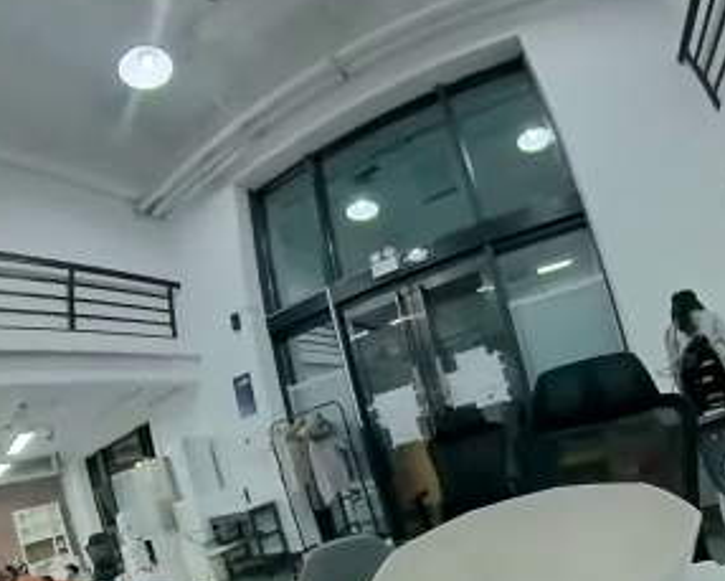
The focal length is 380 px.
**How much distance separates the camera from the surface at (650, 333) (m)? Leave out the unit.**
2.24

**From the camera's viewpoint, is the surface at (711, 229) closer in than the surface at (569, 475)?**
No

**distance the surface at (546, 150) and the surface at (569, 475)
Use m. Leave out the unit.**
3.23

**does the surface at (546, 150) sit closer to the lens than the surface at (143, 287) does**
Yes

